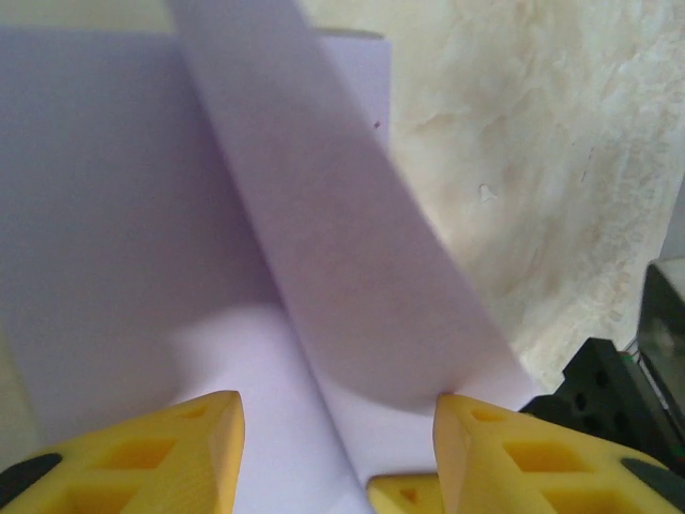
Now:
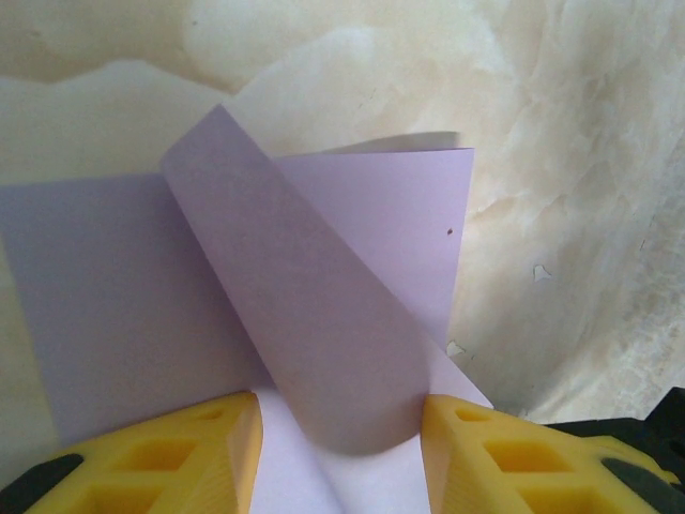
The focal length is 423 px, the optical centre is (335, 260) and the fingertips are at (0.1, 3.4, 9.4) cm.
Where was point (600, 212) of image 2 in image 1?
[540, 138]
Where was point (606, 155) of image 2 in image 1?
[541, 81]
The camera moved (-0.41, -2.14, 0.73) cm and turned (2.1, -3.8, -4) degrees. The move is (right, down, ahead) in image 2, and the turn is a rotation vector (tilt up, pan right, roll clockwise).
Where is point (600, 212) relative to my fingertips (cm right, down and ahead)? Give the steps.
Match in image 1: (540, 138)
Lens distortion: small
Without the rotation = (540, 138) rotated by (-2.1, 3.8, 4) degrees = (581, 166)
Shift in y = 166 - 212 = -46 px
Pixels from centre = 166 - 260 = -94 px
Depth = (focal length * move down - pixels from centre * move ahead) / shift = (423 * (-2.14) - (-94) * 0.73) / (-46) = (-905.22 - (-68.62)) / (-46) = -836.6 / (-46) = 18.2 cm
Right of the camera: about 11.6 cm
Down from the camera: about -2.1 cm
From the fingertips = (right, down, depth) - fingertips = (11.6, -2.1, 18.2) - (0.1, 3.4, 9.4) = (11.5, -5.5, 8.8) cm
Between the fingers? no
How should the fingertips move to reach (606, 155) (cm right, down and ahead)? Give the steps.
Match in image 1: (541, 81)
Lens distortion: small
Without the rotation = (541, 81) rotated by (-2.1, 3.8, 4) degrees = (586, 109)
Shift in y = 109 - 155 = -46 px
Pixels from centre = 109 - 260 = -151 px
Depth = (focal length * move down - pixels from centre * move ahead) / shift = (423 * (-2.14) - (-151) * 0.73) / (-46) = (-905.22 - (-110.23)) / (-46) = -794.99 / (-46) = 17.3 cm
Right of the camera = (x - centre x) * depth / focal length = (606 - 335) * 17.3 / 423 = 11.1 cm
Down from the camera = (y - centre y) * depth / focal length = (155 - 260) * 17.3 / 423 = -4.3 cm
From the fingertips = (right, down, depth) - fingertips = (11.1, -4.3, 17.3) - (0.1, 3.4, 9.4) = (11.0, -7.7, 7.9) cm
Between the fingers? no
